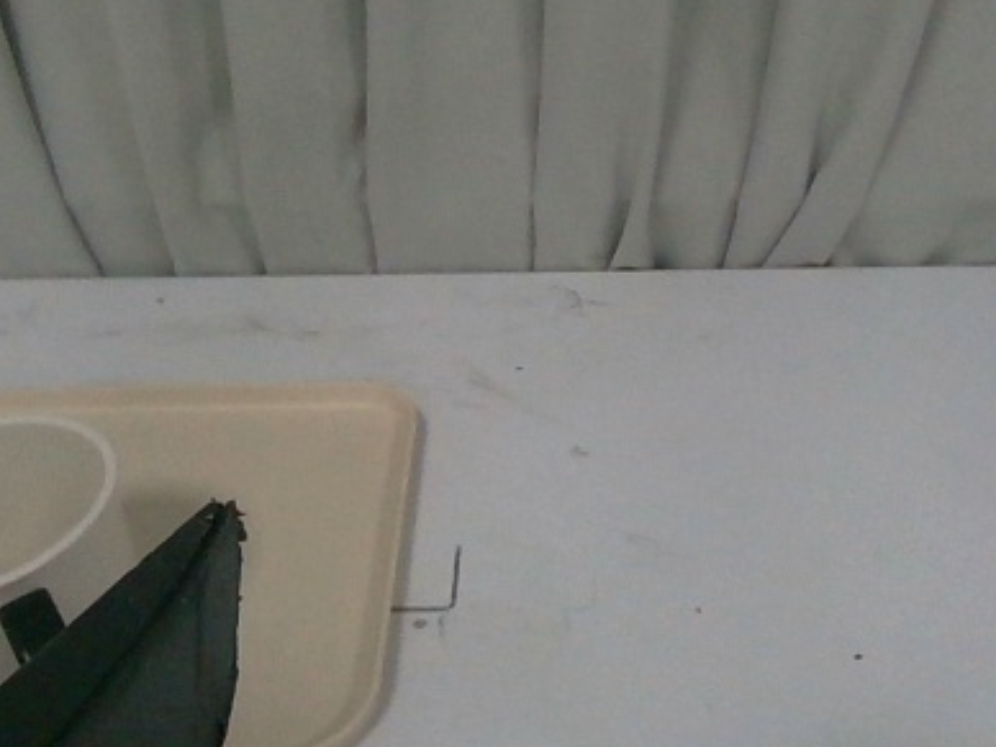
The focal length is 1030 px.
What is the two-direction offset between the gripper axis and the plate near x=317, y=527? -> Move 10.9 centimetres left and 26.3 centimetres down.
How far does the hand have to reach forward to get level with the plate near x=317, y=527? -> 27.1 centimetres forward.
